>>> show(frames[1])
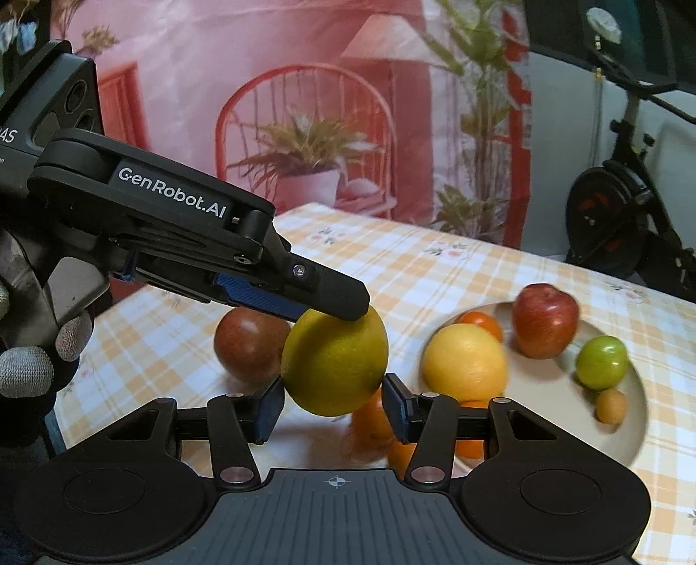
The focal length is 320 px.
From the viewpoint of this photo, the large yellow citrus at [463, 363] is 19 cm away.
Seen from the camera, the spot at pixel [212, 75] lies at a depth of 49 cm.
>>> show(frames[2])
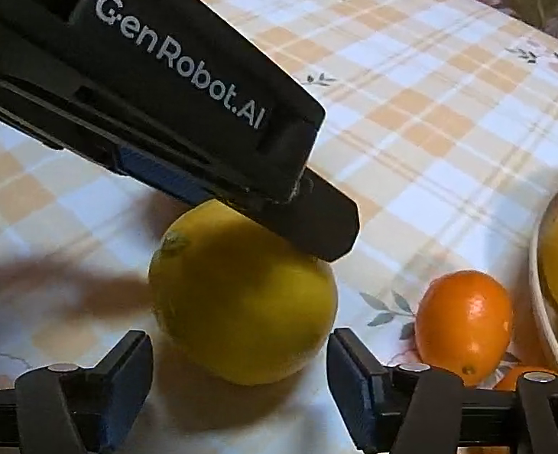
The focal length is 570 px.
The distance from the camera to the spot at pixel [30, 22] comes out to 6 cm.
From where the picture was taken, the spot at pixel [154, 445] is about 17 cm away.
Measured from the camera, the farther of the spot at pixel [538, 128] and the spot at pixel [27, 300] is the spot at pixel [538, 128].
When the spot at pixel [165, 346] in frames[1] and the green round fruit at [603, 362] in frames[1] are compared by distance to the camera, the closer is the green round fruit at [603, 362] in frames[1].
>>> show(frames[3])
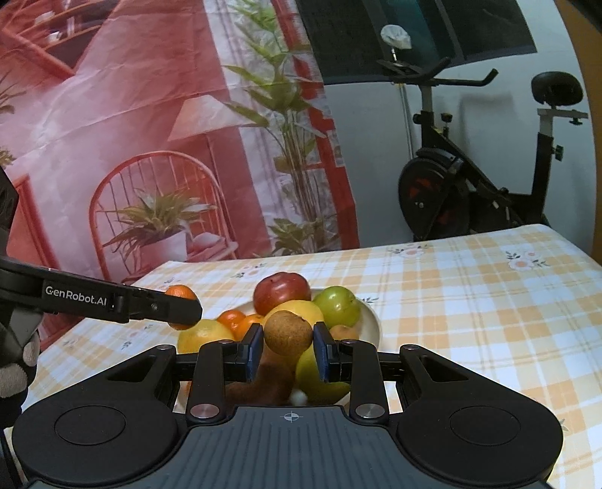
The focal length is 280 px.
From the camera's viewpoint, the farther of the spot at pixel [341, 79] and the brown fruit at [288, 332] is the spot at pixel [341, 79].
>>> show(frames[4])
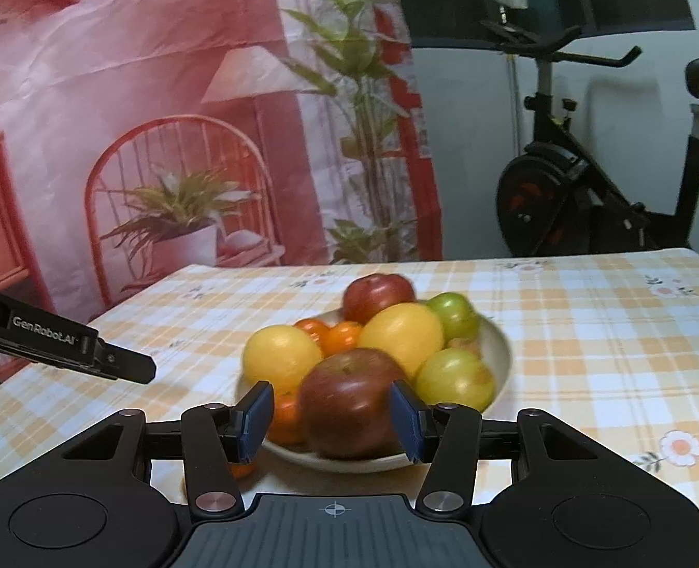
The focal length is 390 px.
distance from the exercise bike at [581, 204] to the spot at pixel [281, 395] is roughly 119 cm
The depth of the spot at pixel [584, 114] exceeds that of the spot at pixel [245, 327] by 77 cm.
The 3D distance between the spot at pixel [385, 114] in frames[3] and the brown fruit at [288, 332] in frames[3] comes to 161 cm.
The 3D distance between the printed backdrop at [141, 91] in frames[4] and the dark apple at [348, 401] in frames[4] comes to 75 cm.
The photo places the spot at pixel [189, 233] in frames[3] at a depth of 78 cm.
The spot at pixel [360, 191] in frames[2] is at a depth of 26 cm.
